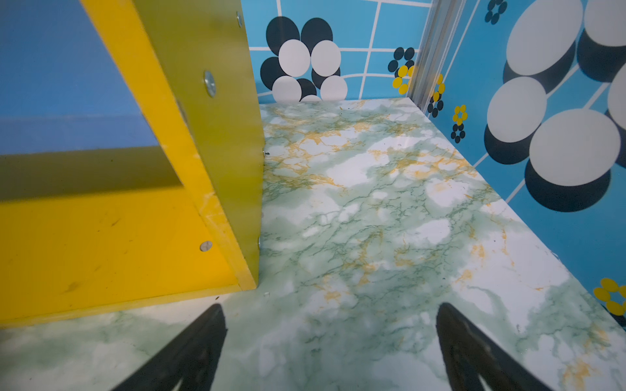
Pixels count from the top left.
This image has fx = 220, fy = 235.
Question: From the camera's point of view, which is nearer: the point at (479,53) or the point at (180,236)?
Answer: The point at (180,236).

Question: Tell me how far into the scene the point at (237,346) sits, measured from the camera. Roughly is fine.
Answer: 152 millimetres.

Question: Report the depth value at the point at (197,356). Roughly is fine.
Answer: 81 millimetres.

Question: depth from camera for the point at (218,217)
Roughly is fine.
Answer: 119 millimetres.

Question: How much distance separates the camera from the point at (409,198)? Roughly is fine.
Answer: 255 millimetres.

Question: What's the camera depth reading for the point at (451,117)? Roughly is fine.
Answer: 407 millimetres.

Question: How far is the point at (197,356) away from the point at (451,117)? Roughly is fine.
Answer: 471 millimetres.

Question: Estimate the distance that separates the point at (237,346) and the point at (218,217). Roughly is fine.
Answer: 93 millimetres.

